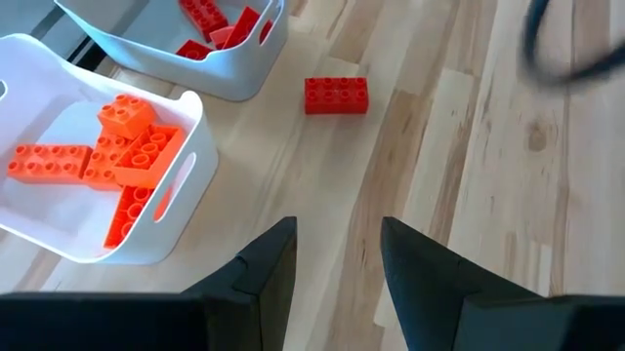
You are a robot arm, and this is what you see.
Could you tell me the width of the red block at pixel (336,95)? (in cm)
Around 3.5 cm across.
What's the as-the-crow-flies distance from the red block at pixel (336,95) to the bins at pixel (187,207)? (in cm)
Roughly 17.4 cm.
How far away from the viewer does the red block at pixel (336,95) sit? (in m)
It's about 0.313 m away.
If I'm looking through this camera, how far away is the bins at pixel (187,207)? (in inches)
10.6 in, roughly.
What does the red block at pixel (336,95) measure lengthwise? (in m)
Around 0.062 m long.
